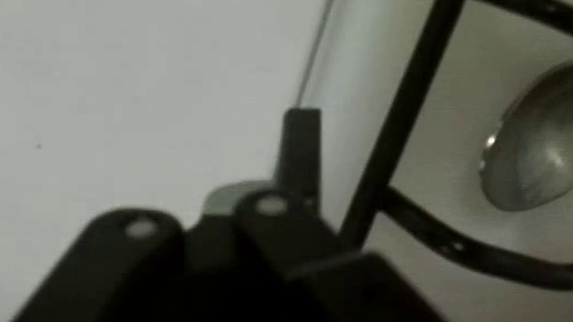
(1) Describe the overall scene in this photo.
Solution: A dark gripper reaches in from the bottom of the view over a pale, plain surface. On the right are thick black bars, with a shiny rounded metal object partly visible beyond them. The picture is somewhat blurry.
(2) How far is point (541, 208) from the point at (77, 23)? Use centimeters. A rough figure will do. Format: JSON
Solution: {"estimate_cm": 14}
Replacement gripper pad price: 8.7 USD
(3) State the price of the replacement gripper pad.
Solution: The replacement gripper pad costs 8.7 USD.
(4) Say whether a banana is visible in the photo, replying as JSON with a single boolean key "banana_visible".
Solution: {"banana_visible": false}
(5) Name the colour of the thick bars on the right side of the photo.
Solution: Black
